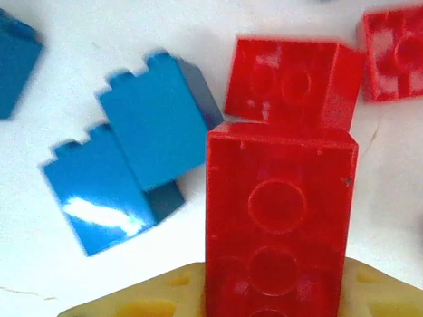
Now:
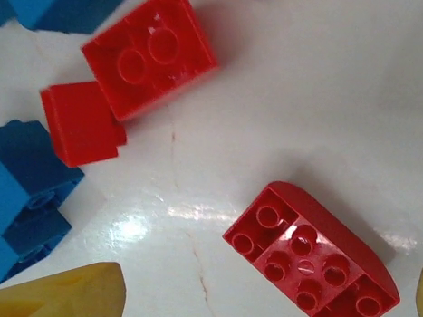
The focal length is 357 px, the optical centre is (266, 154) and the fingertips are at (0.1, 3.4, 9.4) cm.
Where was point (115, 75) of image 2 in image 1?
[388, 55]
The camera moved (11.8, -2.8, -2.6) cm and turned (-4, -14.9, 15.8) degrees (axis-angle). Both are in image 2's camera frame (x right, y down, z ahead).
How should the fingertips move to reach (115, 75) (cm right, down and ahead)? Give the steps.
Match in image 1: (388, 55)
Lens distortion: small
With the camera's turn undone = (388, 55) rotated by (4, 14.9, -15.8) degrees = (466, -35)
Parallax in x = 466 - 115 = 351 px
Pixels from centre = 466 - 266 = 200 px
Depth = (focal length * move right - pixels from centre * move ahead) / parallax = (357 * 11.8 - 200 * (-2.6)) / 351 = (4212.6 - (-520)) / 351 = 4732.6 / 351 = 13.5 cm
Right of the camera = (x - centre x) * depth / focal length = (115 - 266) * 13.5 / 357 = -5.7 cm
Down from the camera = (y - centre y) * depth / focal length = (75 - 154) * 13.5 / 357 = -3.0 cm
From the fingertips = (right, down, depth) - fingertips = (-5.7, -3.0, 13.5) - (0.1, 3.4, 9.4) = (-5.8, -6.4, 4.1) cm
Between the fingers? no
